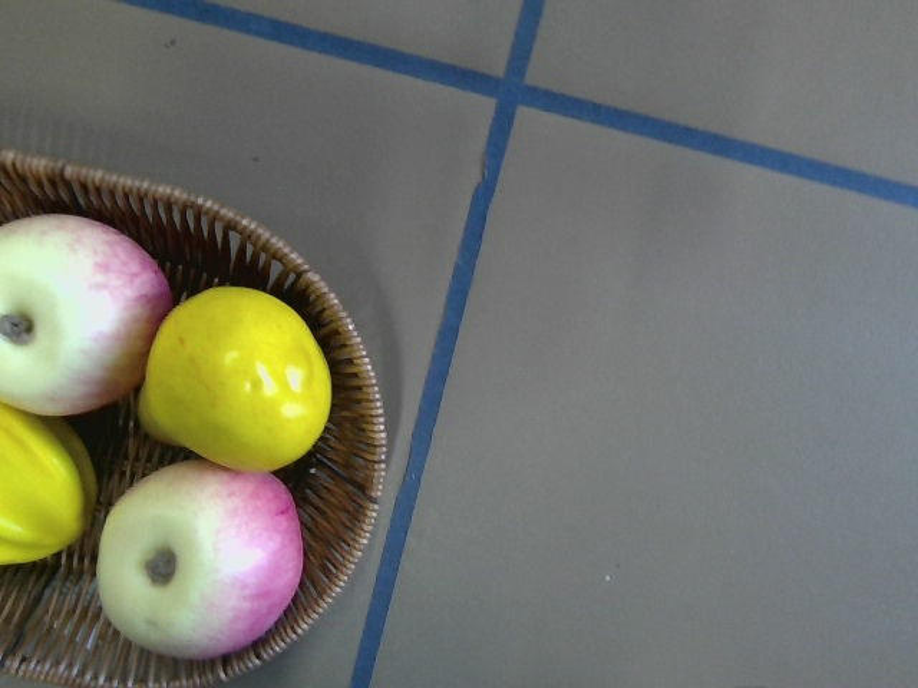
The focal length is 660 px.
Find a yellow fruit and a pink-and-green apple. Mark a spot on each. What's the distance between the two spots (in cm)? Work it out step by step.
Yellow fruit: pixel (237, 386), depth ≈ 24.5 cm
Pink-and-green apple: pixel (198, 569), depth ≈ 25.2 cm
Offset in the image plane ≈ 7.2 cm
Depth offset = 25.2 - 24.5 = 0.7 cm
Straight-line distance = √(offset in the image plane² + depth offset²) = √(7.2² + 0.7²) = 7.2 cm
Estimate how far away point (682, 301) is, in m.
0.326
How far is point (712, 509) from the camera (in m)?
0.340
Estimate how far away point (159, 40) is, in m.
0.307
